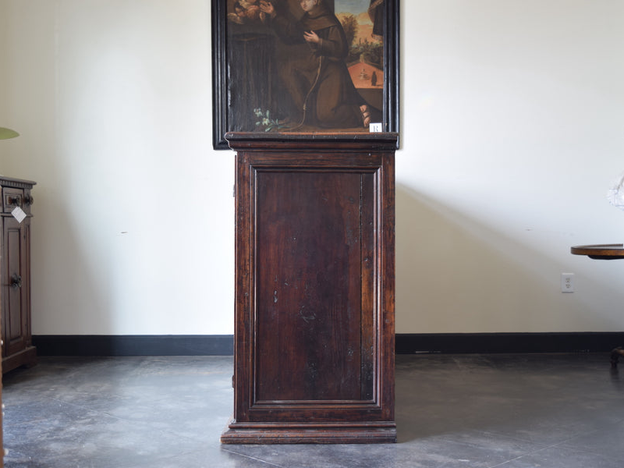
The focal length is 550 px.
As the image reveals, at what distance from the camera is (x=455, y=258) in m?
3.46

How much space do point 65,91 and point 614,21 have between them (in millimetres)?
3428

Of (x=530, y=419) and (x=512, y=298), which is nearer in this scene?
(x=530, y=419)

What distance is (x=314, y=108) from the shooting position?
338 cm

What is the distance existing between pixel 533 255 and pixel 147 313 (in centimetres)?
243

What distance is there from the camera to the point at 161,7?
11.2 ft

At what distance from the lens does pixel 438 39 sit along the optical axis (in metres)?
3.43

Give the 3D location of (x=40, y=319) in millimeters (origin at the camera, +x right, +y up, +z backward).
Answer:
(-1667, -524, -3392)

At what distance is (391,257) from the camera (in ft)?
6.30

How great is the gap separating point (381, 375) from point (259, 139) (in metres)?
0.92

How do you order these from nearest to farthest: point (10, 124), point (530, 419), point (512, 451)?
point (512, 451) < point (530, 419) < point (10, 124)

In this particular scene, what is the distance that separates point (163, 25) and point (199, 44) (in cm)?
25

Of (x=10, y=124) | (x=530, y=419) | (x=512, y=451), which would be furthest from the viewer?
(x=10, y=124)

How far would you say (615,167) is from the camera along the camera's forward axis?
345cm

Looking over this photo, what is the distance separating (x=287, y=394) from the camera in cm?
192

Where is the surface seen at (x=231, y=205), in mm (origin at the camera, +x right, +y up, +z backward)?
(-498, 176, -3417)

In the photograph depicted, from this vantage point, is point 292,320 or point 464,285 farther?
point 464,285

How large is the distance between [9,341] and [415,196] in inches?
95.8

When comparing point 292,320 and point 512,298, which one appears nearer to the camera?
point 292,320

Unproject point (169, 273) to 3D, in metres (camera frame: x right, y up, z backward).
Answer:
(-0.88, -0.24, -3.41)

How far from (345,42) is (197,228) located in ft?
4.79

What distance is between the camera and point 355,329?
6.33 feet

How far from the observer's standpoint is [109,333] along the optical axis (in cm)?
339
